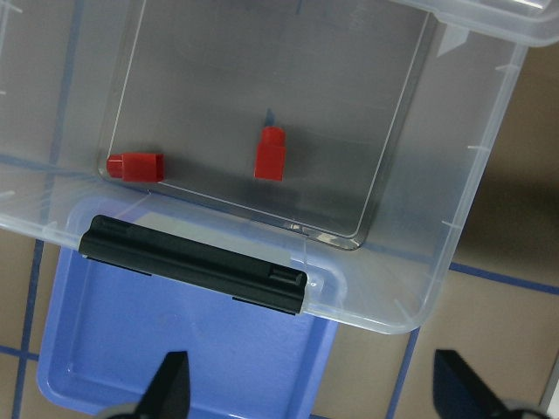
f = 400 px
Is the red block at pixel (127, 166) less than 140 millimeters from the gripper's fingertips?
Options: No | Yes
No
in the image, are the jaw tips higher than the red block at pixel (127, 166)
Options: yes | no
no
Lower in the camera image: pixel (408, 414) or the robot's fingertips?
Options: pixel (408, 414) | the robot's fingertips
pixel (408, 414)
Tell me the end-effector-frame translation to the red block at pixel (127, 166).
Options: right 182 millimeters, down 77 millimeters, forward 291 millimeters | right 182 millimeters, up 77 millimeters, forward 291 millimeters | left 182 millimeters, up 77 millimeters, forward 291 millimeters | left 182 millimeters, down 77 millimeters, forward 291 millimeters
left 182 millimeters, up 77 millimeters, forward 291 millimeters
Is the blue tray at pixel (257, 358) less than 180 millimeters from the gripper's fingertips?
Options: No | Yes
No
